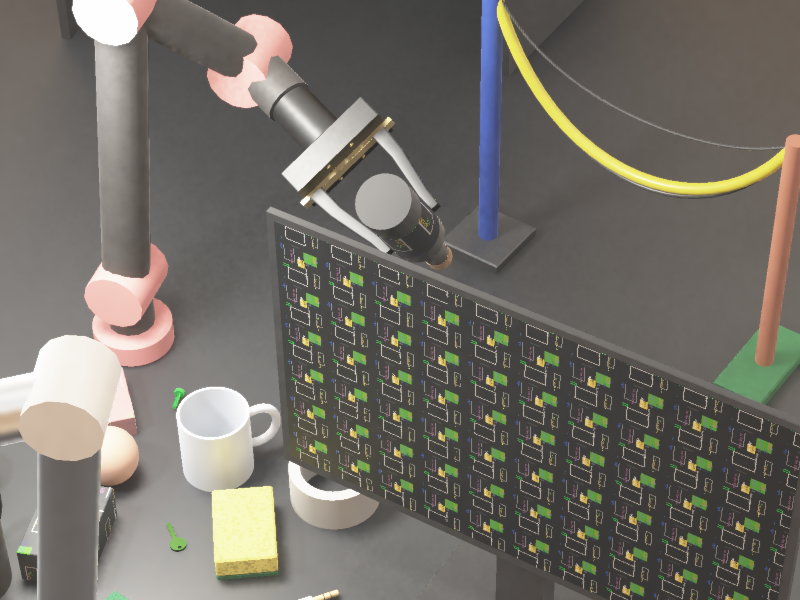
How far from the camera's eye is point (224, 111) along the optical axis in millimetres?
2865

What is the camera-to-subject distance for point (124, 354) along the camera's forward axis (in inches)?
98.11

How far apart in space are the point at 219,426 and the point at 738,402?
2.531 feet

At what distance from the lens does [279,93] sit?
2325 millimetres

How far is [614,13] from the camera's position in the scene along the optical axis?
3018 millimetres

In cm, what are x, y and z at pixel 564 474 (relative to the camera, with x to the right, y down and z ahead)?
(15.6, 16.5, 200.0)

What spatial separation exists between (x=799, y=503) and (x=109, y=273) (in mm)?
923

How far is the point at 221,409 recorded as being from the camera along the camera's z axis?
2.383 m

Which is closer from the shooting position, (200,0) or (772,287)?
(772,287)

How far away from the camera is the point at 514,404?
197.7cm

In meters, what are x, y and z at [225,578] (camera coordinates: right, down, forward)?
(-0.187, 0.299, 2.269)

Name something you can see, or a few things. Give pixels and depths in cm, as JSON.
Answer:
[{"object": "bottle", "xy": [402, 221], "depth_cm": 215.9}, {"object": "key", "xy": [176, 540], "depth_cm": 230.9}]

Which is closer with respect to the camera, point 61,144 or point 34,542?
point 34,542

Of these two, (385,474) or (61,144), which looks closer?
(385,474)

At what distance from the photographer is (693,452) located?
6.177ft

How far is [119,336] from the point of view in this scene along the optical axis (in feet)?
8.194

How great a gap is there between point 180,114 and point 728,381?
33.94 inches

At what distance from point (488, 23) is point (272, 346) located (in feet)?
1.523
